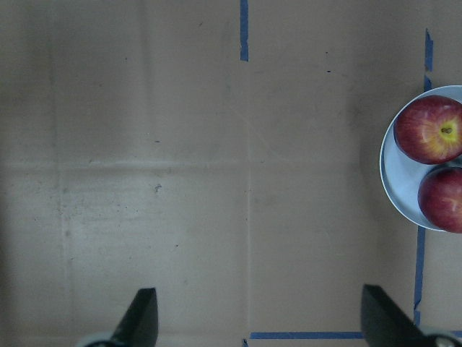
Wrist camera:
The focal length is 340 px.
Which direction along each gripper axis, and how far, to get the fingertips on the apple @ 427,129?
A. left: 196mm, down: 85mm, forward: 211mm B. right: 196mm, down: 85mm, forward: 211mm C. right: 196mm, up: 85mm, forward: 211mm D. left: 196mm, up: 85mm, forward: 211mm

C.

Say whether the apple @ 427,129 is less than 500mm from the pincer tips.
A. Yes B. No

A.

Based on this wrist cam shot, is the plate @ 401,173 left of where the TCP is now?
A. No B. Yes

A.

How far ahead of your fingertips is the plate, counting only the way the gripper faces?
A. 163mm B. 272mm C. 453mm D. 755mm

B.

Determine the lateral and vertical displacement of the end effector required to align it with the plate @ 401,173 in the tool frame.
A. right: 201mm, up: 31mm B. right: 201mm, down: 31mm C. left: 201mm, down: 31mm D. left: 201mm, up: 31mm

A.

